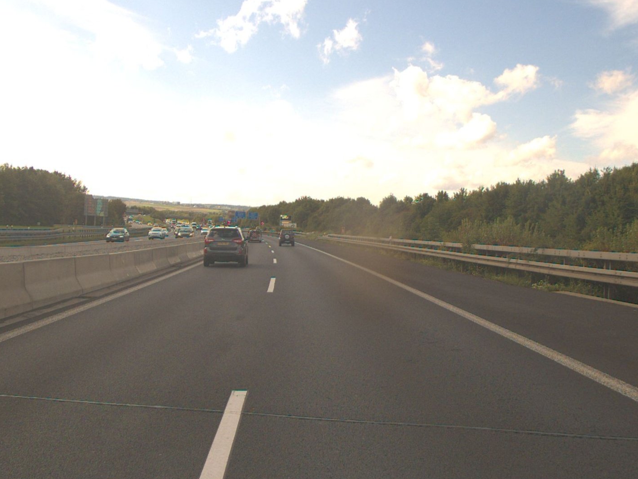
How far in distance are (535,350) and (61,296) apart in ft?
34.3

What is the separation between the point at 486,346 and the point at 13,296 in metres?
8.62

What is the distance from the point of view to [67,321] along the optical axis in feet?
39.7

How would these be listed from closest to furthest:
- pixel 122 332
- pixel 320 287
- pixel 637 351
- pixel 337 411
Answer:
pixel 337 411 → pixel 637 351 → pixel 122 332 → pixel 320 287

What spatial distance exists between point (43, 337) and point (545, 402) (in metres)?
7.13

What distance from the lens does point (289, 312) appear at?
1421 centimetres

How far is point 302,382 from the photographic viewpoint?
7.56 metres

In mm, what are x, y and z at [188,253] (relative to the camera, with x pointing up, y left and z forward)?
(-710, 6984, 38845)

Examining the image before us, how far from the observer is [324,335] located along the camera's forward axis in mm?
11011

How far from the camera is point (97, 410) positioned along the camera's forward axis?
618cm

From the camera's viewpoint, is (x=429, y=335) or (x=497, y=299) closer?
(x=429, y=335)

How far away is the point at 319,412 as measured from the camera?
6.32 meters

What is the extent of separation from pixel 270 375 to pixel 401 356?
2.07 meters

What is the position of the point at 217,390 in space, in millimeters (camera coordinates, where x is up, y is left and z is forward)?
(-1386, 981, 7016)

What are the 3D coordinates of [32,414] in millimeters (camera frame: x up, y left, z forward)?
(-1387, 2381, 5976)

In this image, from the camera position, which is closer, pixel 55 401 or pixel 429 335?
pixel 55 401

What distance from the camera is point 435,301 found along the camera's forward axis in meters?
16.6

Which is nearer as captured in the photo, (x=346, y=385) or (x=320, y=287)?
(x=346, y=385)

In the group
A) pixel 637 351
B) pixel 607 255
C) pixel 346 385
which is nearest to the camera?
pixel 346 385

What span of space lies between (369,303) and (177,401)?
9.65m

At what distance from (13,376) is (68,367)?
0.67 m

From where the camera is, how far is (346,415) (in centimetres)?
622

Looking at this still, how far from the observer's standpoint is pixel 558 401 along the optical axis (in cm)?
682
